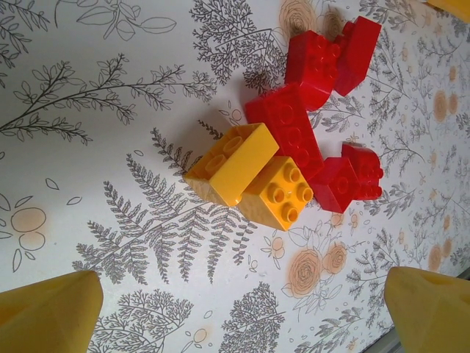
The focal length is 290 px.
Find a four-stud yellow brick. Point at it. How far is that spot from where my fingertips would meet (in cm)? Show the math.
Where the fingertips would meet: pixel (243, 281), depth: about 9.4 cm
Four-stud yellow brick: pixel (219, 178), depth: about 14.6 cm
Forward = object depth - fingertip depth = 14.6 - 9.4 = 5.2 cm
Right of the fingertips: about -1.1 cm
Down from the fingertips: about -3.4 cm
Distance = sqrt(forward^2 + right^2 + down^2) = sqrt(5.2^2 + (-1.1)^2 + (-3.4)^2) = 6.3 cm
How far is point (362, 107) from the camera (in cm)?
26.6
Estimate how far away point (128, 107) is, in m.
0.148
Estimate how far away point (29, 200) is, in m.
0.127
